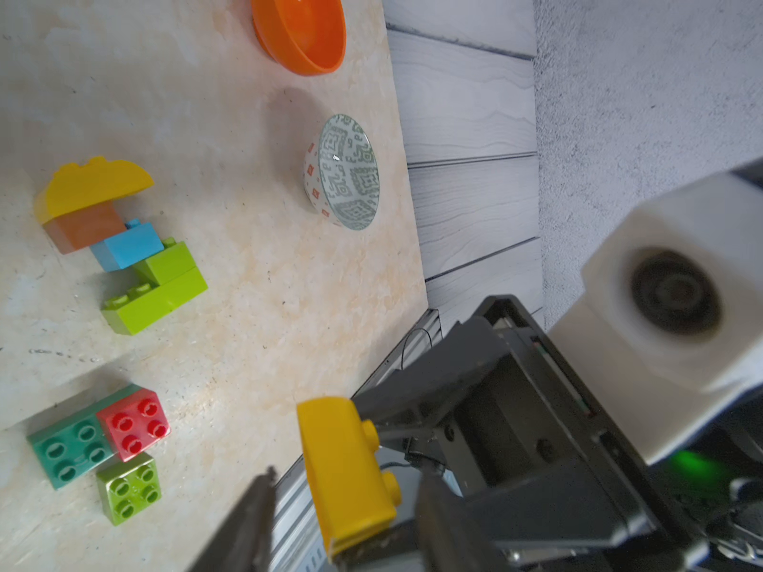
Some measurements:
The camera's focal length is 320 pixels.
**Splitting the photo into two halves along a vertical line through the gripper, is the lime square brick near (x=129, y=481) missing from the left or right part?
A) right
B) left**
A

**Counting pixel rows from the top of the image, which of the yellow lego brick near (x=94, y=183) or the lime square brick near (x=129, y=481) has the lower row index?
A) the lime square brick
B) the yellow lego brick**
B

